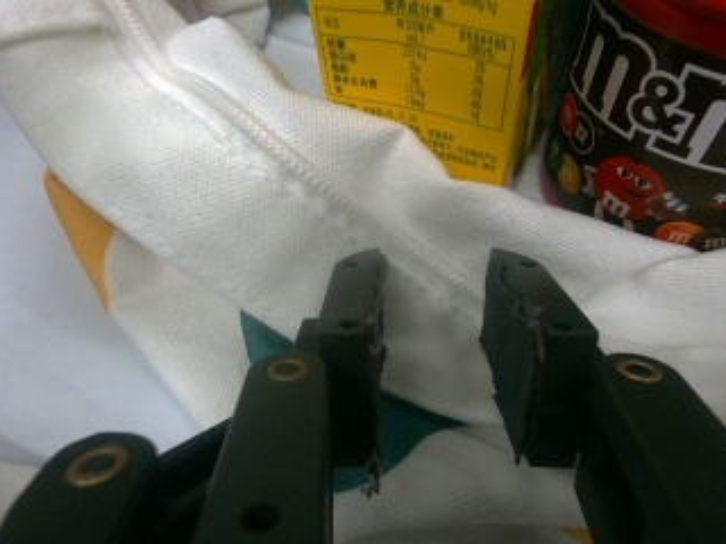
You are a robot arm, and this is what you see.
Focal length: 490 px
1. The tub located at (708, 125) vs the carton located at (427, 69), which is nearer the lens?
It looks like the tub is nearer.
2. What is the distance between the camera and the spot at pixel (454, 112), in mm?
Approximately 110mm.
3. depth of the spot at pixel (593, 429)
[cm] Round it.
About 6cm from the camera.
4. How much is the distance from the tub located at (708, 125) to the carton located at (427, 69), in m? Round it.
Around 0.05m, point to point.
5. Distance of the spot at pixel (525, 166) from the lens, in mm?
144mm, roughly.
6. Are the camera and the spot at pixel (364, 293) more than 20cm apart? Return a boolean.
False
